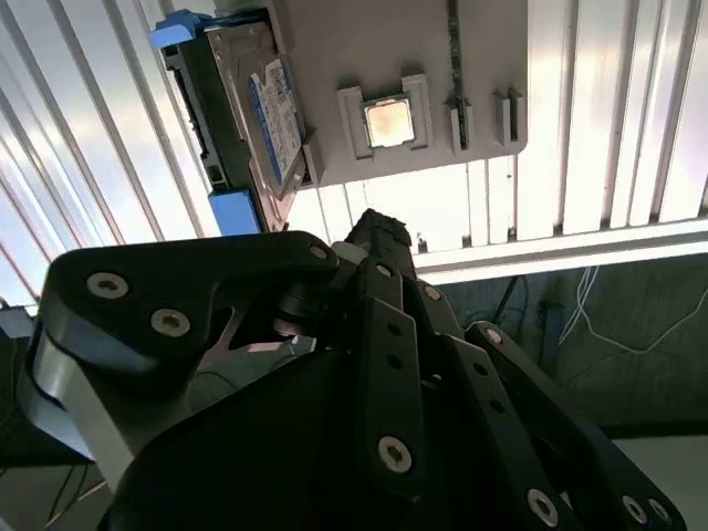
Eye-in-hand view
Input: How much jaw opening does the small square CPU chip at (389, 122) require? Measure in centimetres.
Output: 3.5 centimetres
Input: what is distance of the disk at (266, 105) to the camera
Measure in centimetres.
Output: 24.1 centimetres
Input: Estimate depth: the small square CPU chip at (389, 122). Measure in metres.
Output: 0.324 metres
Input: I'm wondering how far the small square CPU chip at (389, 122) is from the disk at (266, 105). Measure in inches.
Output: 4.5 inches
